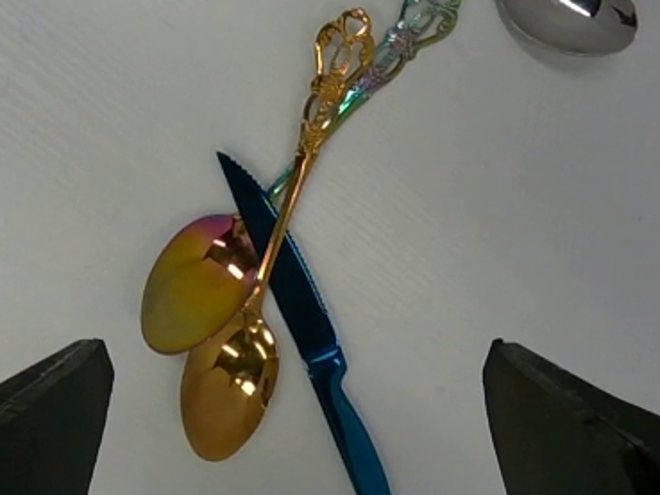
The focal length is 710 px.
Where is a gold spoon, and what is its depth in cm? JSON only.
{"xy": [233, 369], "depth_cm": 31.0}
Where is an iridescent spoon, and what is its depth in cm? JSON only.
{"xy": [201, 279], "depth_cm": 29.9}
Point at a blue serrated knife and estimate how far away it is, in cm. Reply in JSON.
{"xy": [296, 295], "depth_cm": 32.4}
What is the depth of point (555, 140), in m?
0.332
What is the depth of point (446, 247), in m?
0.335
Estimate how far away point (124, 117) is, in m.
0.298
